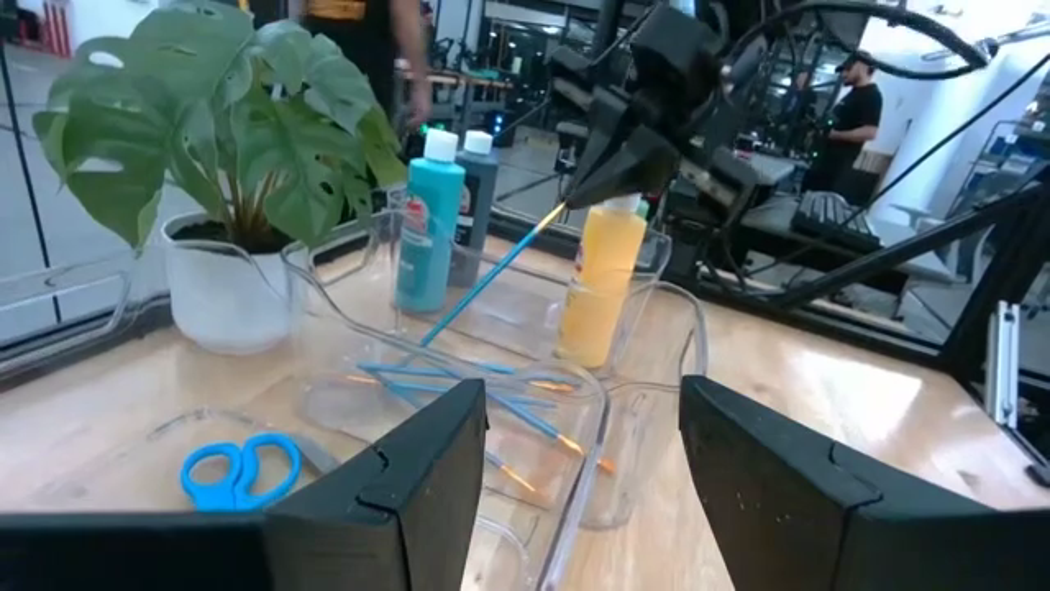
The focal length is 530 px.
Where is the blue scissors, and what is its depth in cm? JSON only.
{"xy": [227, 494], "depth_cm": 26.2}
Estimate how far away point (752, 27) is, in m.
0.366
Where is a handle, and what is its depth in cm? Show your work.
Pixel: (250, 450)
Edge pixels: (243, 467), (295, 480)
Span in the image = √((295 − 243)² + (480 − 467)²) = 54 px
Actual span ≈ 2.8 cm
Distance = focal length × actual span / span in the image = 530 × 2.8 / 54 = 27.5 cm
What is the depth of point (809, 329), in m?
0.698
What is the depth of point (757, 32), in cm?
36.9
